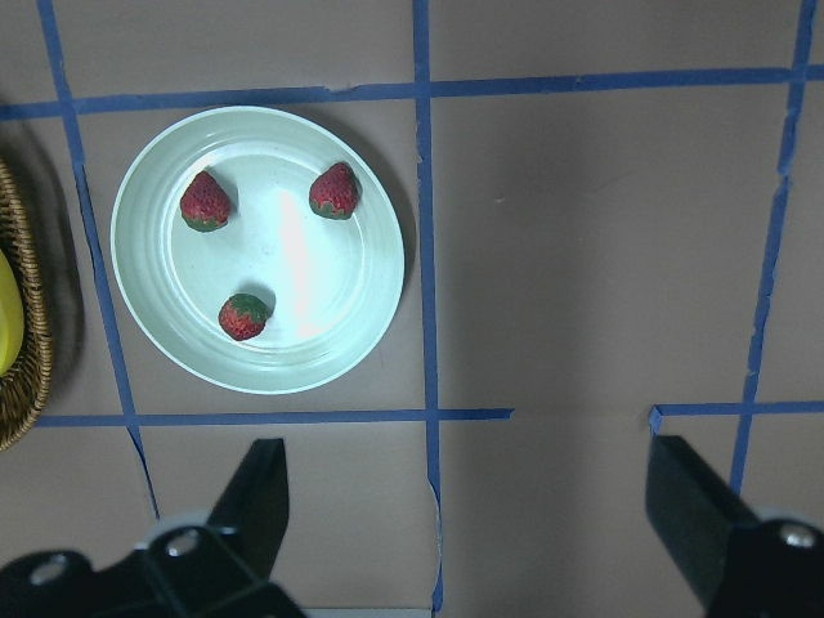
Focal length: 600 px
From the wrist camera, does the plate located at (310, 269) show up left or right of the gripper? left
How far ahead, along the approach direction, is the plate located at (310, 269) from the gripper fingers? approximately 0.269 meters
